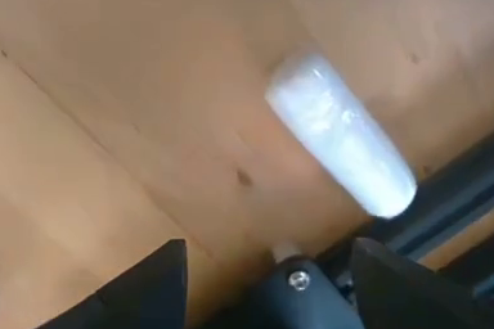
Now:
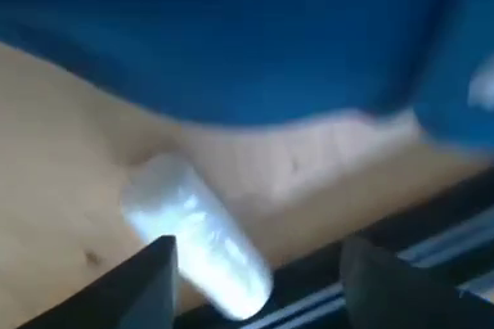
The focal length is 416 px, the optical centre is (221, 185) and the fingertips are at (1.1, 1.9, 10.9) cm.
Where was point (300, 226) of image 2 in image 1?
[429, 128]
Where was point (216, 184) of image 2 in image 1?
[347, 80]
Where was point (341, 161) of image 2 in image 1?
[456, 48]
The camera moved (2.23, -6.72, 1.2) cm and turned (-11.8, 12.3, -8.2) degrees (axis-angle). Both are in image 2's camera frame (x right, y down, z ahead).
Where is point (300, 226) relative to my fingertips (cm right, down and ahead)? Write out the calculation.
Match in image 1: (429, 128)
Lens distortion: small
Corrected for the turn = (429, 128) rotated by (11.8, -12.3, 8.2) degrees = (344, 69)
Disparity in y = 69 - 226 = -157 px
Pixels from centre = 69 - 185 = -116 px
Depth = (focal length * move down - pixels from centre * move ahead) / disparity = (416 * (-6.72) - (-116) * 1.2) / (-157) = (-2795.52 - (-139.2)) / (-157) = -2656.32 / (-157) = 16.9 cm
Right of the camera = (x - centre x) * depth / focal length = (300 - 221) * 16.9 / 416 = 3.2 cm
Down from the camera = (y - centre y) * depth / focal length = (226 - 185) * 16.9 / 416 = 1.7 cm
Offset = (right, down, depth) - fingertips = (3.2, 1.7, 16.9) - (1.1, 1.9, 10.9) = (2.1, -0.2, 6.0) cm
Between the fingers? no
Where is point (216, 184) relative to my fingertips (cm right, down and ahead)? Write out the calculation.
Match in image 1: (347, 80)
Lens distortion: small
Corrected for the turn = (347, 80) rotated by (11.8, -12.3, 8.2) degrees = (280, 4)
Disparity in y = 4 - 184 = -180 px
Pixels from centre = 4 - 185 = -181 px
Depth = (focal length * move down - pixels from centre * move ahead) / disparity = (416 * (-6.72) - (-181) * 1.2) / (-180) = (-2795.52 - (-217.2)) / (-180) = -2578.32 / (-180) = 14.3 cm
Right of the camera = (x - centre x) * depth / focal length = (216 - 221) * 14.3 / 416 = -0.2 cm
Down from the camera = (y - centre y) * depth / focal length = (184 - 185) * 14.3 / 416 = 0.0 cm
Offset = (right, down, depth) - fingertips = (-0.2, 0.0, 14.3) - (1.1, 1.9, 10.9) = (-1.3, -1.9, 3.4) cm
Between the fingers? no
